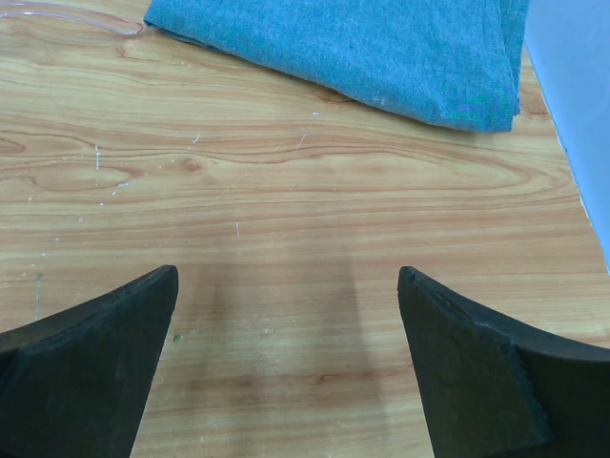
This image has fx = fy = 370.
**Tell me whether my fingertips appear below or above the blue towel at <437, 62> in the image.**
Below

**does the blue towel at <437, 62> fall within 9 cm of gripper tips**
No

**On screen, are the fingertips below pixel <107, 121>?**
Yes

